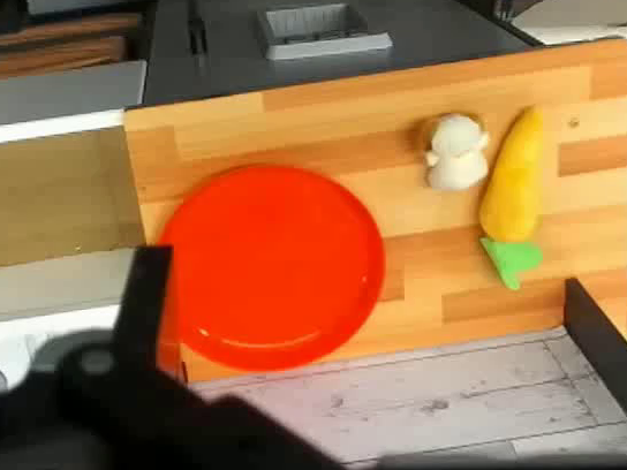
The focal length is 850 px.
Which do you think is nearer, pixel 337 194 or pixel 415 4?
pixel 337 194

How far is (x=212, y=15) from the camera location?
96.3cm

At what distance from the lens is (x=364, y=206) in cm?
67.8

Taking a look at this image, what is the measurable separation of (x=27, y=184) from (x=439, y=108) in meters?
0.365

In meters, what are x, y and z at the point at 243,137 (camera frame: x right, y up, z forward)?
(-0.054, 0.075, 0.647)

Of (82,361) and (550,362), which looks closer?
(82,361)

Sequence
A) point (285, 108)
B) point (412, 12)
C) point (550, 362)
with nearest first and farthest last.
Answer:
point (285, 108) → point (550, 362) → point (412, 12)

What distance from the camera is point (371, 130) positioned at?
0.655m

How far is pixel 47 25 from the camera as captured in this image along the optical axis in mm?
1086

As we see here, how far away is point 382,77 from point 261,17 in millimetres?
272

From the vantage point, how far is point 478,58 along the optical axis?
659 millimetres

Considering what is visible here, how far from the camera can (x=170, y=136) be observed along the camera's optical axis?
0.642 meters

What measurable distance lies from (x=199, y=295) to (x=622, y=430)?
334mm

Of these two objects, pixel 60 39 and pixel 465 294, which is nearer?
pixel 465 294

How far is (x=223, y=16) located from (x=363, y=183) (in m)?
0.380

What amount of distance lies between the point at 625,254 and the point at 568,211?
0.212 ft

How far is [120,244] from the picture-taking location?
0.777 meters

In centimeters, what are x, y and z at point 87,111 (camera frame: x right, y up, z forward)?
(-18.4, 10.1, 67.3)

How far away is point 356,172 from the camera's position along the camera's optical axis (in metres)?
0.669

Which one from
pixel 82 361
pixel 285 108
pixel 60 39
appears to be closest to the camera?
pixel 82 361

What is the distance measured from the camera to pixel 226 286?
69.5cm

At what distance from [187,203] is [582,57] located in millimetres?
324

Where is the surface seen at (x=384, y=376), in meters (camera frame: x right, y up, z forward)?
(0.059, -0.118, 0.724)
